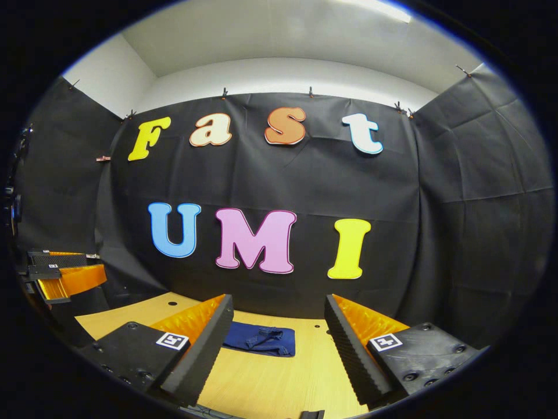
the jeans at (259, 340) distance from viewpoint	503 mm
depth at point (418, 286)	646 mm
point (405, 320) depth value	620 mm
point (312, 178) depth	822 mm
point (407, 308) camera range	648 mm
